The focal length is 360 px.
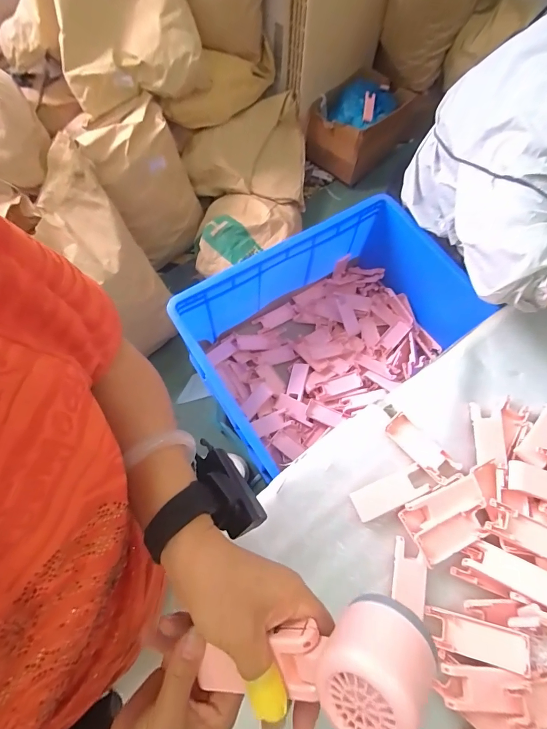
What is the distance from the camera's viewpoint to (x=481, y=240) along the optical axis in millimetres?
527

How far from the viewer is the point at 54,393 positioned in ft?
0.64

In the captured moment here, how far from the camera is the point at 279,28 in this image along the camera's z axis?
1.23 m

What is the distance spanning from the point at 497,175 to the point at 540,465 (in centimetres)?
40.1

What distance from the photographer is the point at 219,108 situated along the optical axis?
1234 millimetres

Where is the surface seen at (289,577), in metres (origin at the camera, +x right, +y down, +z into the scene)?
(0.011, 0.147, 0.251)

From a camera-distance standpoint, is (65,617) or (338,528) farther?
(338,528)

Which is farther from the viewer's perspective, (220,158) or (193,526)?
(220,158)

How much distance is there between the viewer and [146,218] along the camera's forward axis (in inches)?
46.92

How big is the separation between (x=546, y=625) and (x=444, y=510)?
0.14 metres

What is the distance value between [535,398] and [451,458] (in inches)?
6.75

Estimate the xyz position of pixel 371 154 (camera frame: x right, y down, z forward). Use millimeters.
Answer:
(434, -931, 1613)

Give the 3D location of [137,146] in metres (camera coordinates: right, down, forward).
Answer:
(-0.410, -0.655, 1.093)

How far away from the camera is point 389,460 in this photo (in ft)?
1.63

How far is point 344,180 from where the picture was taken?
1642 millimetres

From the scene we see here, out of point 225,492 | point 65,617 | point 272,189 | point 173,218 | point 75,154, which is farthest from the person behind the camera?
point 272,189

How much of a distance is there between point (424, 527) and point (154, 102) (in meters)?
1.29

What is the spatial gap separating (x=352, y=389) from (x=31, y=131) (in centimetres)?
99.8

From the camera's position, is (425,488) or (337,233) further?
(337,233)

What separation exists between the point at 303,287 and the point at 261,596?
0.75 metres

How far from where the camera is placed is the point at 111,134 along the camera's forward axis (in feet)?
3.33

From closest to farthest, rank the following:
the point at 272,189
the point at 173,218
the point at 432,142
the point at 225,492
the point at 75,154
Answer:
1. the point at 225,492
2. the point at 432,142
3. the point at 75,154
4. the point at 173,218
5. the point at 272,189

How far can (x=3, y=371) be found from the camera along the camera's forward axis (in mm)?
171
